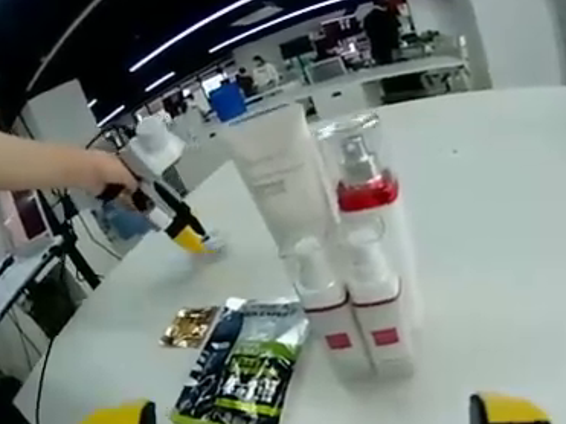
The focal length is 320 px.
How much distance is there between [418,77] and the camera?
2748mm

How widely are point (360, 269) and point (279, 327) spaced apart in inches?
6.05

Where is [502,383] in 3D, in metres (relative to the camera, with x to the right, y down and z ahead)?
(0.143, 0.107, 0.149)

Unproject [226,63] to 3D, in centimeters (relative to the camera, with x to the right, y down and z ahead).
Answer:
(-101.3, -262.1, 513.2)

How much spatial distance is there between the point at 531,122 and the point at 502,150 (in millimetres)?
191

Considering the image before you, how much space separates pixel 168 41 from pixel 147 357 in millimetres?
5330

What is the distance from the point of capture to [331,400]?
19.8 cm

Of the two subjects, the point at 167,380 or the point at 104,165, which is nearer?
the point at 167,380

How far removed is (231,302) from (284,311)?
0.265 ft

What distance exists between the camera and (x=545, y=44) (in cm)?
162.9

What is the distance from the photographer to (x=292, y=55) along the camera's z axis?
4819mm

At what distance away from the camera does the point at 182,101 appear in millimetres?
5088

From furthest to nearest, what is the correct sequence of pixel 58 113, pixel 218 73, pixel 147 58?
pixel 218 73, pixel 147 58, pixel 58 113

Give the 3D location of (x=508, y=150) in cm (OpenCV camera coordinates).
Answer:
(36.9, -11.9, 43.2)

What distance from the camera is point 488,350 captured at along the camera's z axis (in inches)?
6.94

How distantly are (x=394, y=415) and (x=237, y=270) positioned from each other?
28.8 centimetres

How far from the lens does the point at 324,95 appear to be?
230.0 centimetres

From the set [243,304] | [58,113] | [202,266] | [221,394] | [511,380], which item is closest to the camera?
[511,380]

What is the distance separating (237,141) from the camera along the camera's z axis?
7.86 inches

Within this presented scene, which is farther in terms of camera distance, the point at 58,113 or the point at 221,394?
the point at 58,113

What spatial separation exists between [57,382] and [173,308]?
9.55 inches

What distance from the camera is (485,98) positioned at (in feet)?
2.52

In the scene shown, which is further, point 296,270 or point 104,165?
point 104,165
